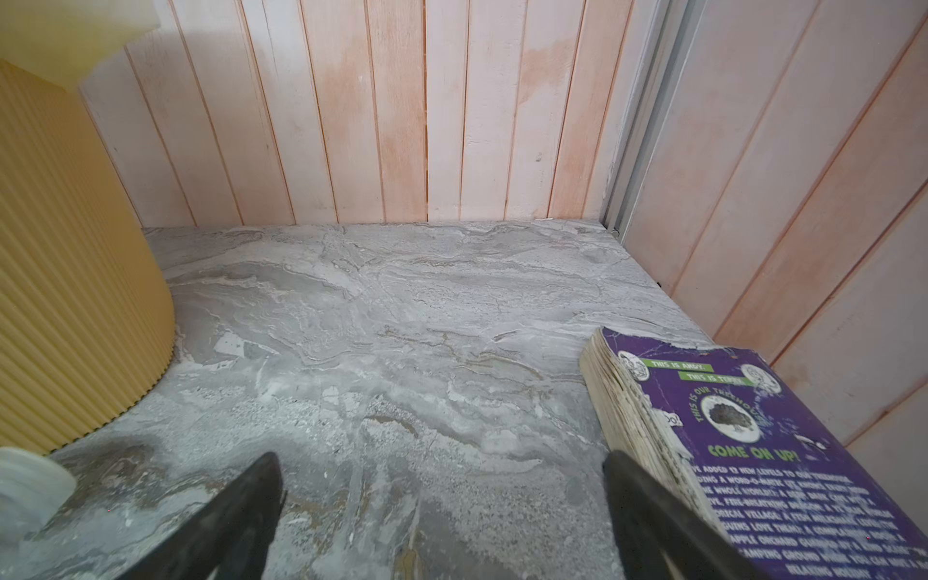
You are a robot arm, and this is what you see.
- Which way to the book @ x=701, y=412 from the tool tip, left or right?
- Should be right.
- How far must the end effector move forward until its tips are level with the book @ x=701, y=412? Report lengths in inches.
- 3.2 inches along the approach axis.
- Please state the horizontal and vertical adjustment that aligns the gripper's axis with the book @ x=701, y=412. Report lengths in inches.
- Go 6.3 inches to the right and 2.6 inches down.
